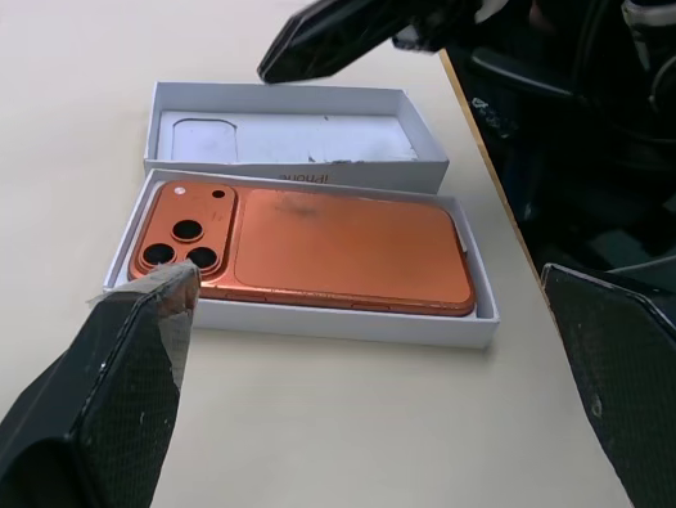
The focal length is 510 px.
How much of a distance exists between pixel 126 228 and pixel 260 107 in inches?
6.19

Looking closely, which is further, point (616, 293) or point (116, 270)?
point (116, 270)

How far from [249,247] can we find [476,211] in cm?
14.7

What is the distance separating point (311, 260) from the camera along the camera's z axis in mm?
239

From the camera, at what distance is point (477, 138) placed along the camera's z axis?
1.252ft

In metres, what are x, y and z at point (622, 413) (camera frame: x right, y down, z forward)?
(0.043, 0.024, 0.079)

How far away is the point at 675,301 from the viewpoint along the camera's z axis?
7.3 cm

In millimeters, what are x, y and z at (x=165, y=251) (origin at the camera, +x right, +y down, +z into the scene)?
(-78, -1, 227)

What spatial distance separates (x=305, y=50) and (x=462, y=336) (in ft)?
0.475

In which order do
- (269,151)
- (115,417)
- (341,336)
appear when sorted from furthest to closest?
(269,151) → (341,336) → (115,417)

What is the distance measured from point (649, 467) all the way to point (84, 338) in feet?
0.260

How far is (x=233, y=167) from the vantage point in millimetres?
271

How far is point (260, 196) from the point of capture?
267mm

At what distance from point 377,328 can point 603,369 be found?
0.142 metres

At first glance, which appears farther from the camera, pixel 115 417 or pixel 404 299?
pixel 404 299

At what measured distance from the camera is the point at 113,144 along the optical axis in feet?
1.004

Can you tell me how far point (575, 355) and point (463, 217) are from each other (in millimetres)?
193

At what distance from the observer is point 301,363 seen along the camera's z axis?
0.703 ft

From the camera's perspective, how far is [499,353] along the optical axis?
234 mm

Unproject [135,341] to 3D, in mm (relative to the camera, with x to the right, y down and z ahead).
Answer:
(-28, 12, 69)

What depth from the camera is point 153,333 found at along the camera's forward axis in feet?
0.249

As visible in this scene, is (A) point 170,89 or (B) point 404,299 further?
(A) point 170,89

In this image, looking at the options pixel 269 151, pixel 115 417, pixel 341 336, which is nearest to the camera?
pixel 115 417
